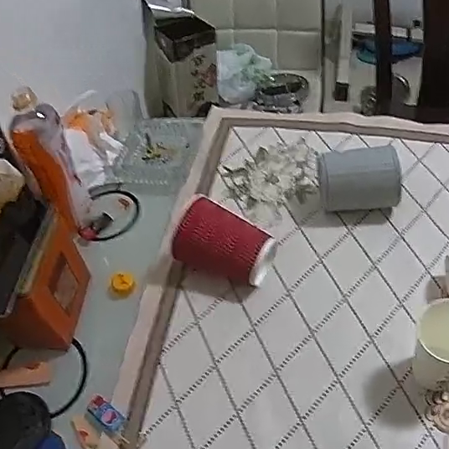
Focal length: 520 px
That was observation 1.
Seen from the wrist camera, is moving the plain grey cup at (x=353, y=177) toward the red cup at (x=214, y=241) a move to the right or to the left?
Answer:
Left.
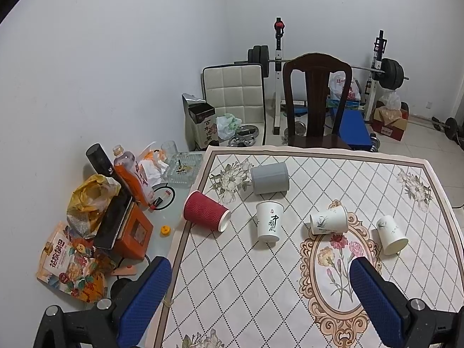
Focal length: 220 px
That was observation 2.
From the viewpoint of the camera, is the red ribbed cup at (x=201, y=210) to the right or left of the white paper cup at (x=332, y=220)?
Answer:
Left.
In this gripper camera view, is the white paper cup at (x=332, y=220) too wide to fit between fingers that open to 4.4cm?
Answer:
Yep.
